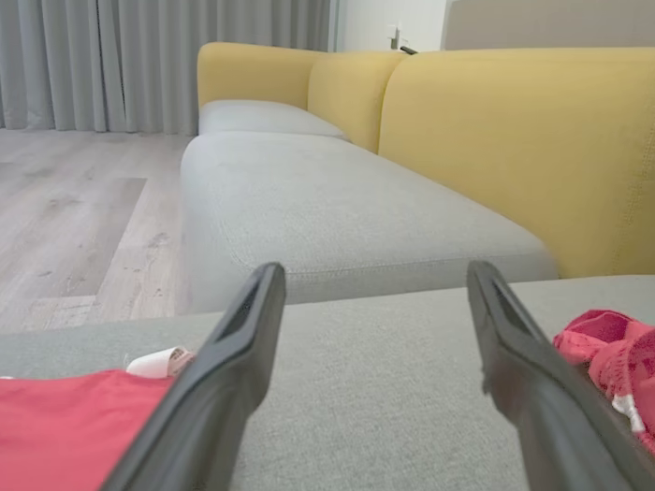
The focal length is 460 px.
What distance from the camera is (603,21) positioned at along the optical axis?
1063 millimetres

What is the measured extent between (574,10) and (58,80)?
3.208 m

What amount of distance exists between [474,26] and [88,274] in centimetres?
150.6

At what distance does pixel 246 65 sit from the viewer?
8.802 feet

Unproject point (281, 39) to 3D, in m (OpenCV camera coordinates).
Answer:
(-0.339, -1.527, 3.402)

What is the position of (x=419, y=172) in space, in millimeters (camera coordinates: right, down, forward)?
(278, -220, 1352)

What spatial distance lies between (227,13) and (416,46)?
5.955 ft

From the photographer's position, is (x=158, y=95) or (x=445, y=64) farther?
(x=158, y=95)

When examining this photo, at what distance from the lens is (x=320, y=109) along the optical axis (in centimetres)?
240.7

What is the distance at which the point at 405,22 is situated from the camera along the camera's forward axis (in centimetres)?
212.4

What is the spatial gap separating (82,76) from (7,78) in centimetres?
44.2

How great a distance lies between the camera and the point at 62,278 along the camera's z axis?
126.1cm

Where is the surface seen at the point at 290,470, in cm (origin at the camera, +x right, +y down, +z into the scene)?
(-1.9, 11.9, 24.3)

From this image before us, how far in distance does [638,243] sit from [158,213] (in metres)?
1.568

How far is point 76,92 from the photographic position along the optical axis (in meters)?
3.223

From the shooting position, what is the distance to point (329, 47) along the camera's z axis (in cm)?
341.0

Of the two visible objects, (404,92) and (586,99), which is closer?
(586,99)

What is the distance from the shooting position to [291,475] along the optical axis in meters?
0.241

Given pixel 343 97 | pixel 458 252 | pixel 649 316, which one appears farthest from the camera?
pixel 343 97

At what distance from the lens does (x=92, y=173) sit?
227.4cm

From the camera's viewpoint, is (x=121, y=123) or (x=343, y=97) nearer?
(x=343, y=97)

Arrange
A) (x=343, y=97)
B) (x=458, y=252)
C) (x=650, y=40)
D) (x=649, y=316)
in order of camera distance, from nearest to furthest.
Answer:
1. (x=649, y=316)
2. (x=458, y=252)
3. (x=650, y=40)
4. (x=343, y=97)

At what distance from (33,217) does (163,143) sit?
1516 millimetres
